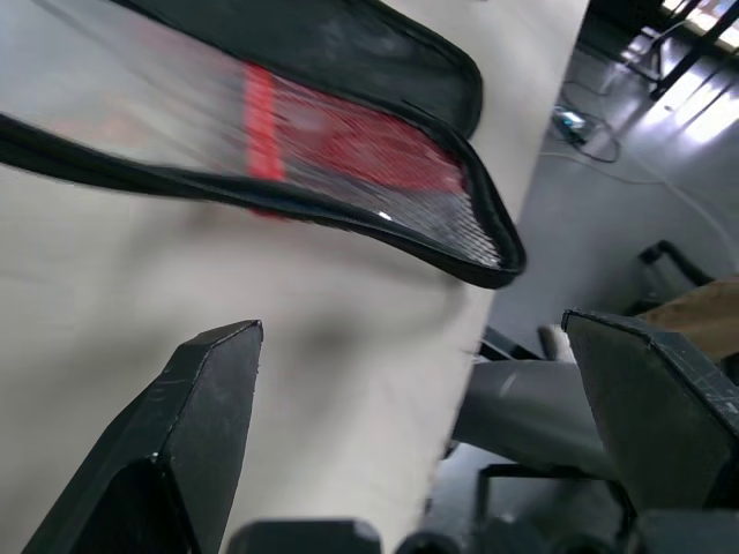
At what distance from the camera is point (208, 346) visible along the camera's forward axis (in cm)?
8.0

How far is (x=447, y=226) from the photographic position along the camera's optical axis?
19.8cm

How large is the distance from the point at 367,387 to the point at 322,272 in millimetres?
49

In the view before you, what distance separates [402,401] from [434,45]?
24.2 centimetres

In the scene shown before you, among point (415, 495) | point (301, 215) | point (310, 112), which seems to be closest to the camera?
point (301, 215)

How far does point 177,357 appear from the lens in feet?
0.255

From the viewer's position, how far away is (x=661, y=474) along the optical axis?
0.071 metres

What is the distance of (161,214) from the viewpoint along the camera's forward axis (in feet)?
0.557

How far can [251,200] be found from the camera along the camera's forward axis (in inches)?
3.81

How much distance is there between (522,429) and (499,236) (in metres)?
0.272

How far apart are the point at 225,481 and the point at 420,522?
0.303 feet

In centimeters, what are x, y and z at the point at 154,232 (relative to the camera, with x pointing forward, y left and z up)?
(16.5, 7.9, 1.7)

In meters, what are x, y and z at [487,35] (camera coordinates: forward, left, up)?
(0.342, -0.091, 0.187)

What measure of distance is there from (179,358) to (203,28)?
0.211m

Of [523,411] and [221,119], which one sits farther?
[523,411]

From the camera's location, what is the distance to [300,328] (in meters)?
0.166

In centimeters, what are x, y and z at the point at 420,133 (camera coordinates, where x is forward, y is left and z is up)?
(23.3, -2.7, 7.5)

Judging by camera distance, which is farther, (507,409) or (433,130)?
(507,409)

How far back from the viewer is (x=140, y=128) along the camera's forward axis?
0.597 feet

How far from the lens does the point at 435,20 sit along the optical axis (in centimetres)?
32.7

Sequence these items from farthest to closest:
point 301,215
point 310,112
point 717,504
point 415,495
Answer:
point 310,112
point 415,495
point 301,215
point 717,504

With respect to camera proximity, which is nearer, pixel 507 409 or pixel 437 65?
pixel 437 65
